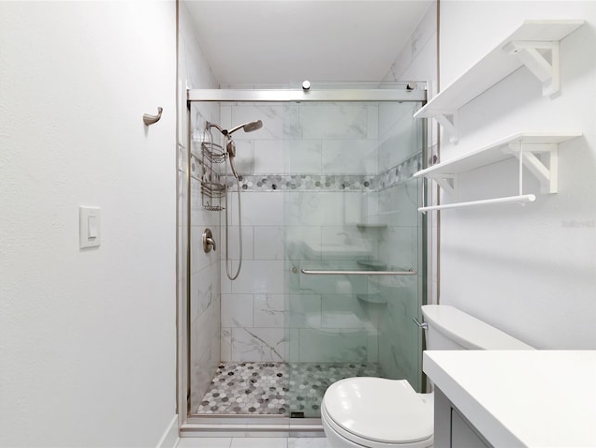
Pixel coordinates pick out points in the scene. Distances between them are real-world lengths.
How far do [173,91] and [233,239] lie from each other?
1.29 m

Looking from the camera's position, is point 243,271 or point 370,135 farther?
point 243,271

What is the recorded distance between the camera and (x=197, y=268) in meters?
1.87

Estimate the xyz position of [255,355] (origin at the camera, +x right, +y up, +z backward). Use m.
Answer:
(-0.36, -1.11, -2.51)

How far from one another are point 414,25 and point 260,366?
2.63 m

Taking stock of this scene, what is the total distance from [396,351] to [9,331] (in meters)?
1.63

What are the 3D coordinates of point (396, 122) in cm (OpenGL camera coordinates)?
(55, 56, -165)

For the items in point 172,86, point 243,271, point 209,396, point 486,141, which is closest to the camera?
point 486,141

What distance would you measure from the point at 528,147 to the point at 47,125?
1235 millimetres

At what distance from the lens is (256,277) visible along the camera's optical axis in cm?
252

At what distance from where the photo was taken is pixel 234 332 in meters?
2.52

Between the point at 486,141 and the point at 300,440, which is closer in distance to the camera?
the point at 486,141

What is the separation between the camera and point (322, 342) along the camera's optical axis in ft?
5.50

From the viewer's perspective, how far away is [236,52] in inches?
81.2

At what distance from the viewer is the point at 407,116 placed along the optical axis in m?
1.66

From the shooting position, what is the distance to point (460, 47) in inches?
52.3

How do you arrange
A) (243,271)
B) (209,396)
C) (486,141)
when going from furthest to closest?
(243,271), (209,396), (486,141)

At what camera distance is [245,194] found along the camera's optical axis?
98.2 inches

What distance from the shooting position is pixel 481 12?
1.17 m

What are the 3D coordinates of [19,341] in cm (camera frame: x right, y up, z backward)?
(-59, -25, -63)

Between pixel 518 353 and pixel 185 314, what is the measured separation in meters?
1.53

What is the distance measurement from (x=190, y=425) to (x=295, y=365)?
2.12 feet

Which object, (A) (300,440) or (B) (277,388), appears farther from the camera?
(B) (277,388)
